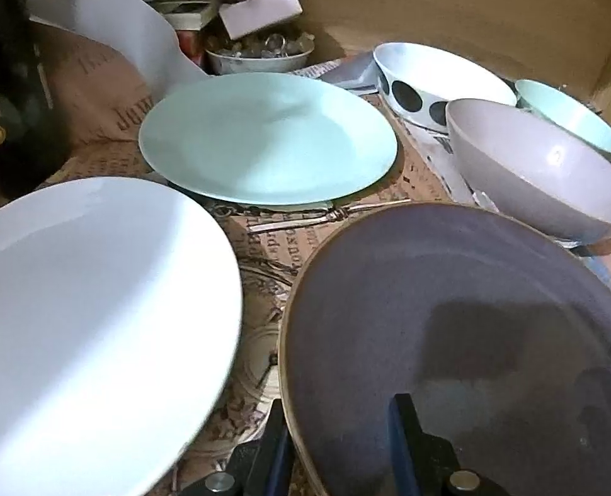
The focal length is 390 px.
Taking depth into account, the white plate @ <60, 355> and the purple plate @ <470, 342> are 0.185 meters apart.
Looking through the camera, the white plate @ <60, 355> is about 0.143 meters away.
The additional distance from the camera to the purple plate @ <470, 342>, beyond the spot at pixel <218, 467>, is 0.041 meters.
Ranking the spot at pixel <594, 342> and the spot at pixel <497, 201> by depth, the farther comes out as the spot at pixel <497, 201>.
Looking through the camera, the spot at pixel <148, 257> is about 0.183 meters away.
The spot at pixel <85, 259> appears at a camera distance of 0.184 meters.
